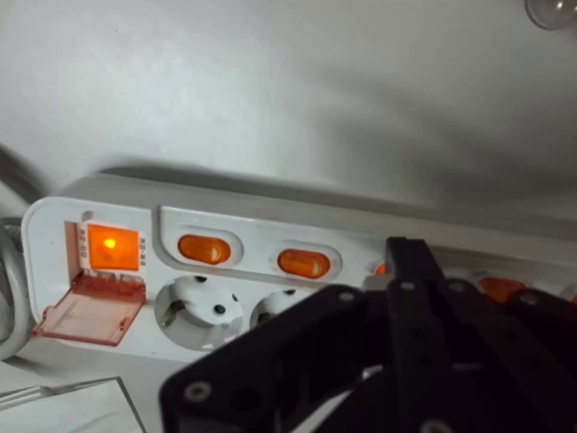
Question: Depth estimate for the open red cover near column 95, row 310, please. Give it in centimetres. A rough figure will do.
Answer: approx. 19 cm

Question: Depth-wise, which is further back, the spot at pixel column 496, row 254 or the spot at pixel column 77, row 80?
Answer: the spot at pixel column 77, row 80

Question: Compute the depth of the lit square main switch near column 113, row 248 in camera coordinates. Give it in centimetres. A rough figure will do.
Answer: approx. 19 cm

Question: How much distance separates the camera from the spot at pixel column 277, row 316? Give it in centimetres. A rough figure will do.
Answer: approx. 11 cm

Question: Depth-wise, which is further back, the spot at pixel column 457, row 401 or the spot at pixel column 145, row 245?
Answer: the spot at pixel column 145, row 245

